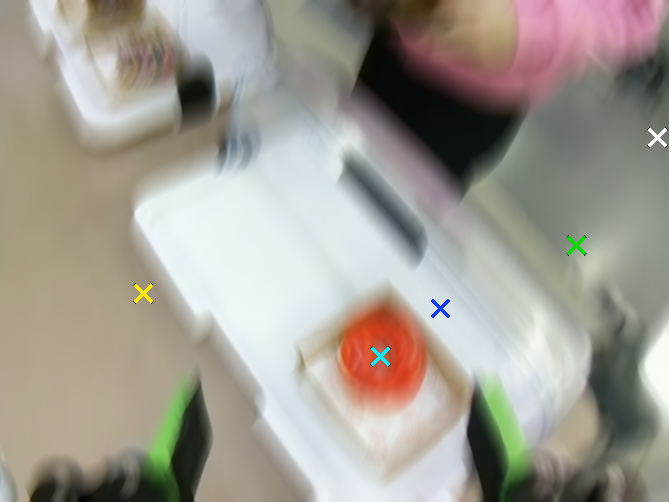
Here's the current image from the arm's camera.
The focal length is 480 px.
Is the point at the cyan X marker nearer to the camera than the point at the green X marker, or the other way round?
point at the cyan X marker

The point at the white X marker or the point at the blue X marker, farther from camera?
point at the white X marker

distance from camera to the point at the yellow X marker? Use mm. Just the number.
491

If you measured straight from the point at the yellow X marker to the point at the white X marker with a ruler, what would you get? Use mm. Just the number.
3281

